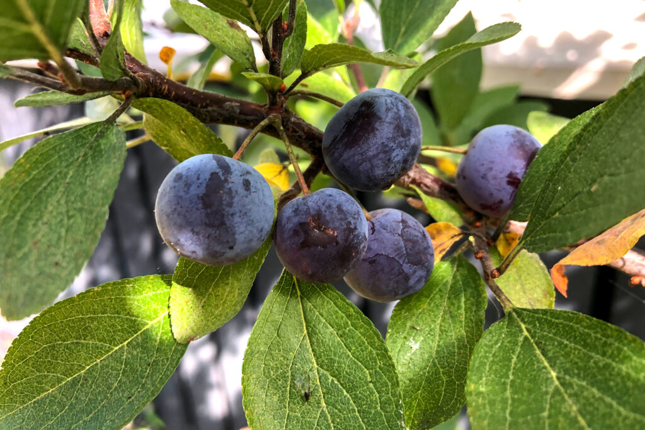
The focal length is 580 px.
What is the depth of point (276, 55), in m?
0.131
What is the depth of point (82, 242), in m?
0.110
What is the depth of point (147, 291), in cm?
15.0
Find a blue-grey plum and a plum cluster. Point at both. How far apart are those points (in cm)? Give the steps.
Blue-grey plum: pixel (214, 209), depth ≈ 11.7 cm
Plum cluster: pixel (333, 218), depth ≈ 12.6 cm
Difference in the image plane ≈ 2.4 cm
Depth difference = 12.6 − 11.7 = 0.9 cm
Straight-line distance = √(difference in the image plane² + depth difference²) = √(2.4² + 0.9²) = 2.6 cm
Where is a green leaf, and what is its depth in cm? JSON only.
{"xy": [459, 50], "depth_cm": 14.2}
